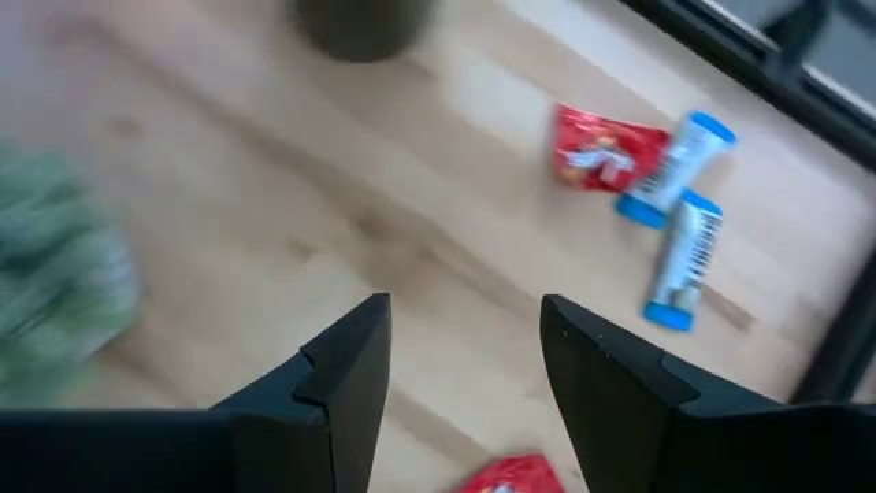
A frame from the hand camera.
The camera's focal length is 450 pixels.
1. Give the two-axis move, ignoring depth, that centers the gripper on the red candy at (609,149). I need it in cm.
10.4 cm to the right, then 1.0 cm up
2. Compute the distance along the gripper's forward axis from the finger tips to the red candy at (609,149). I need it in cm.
20.2 cm
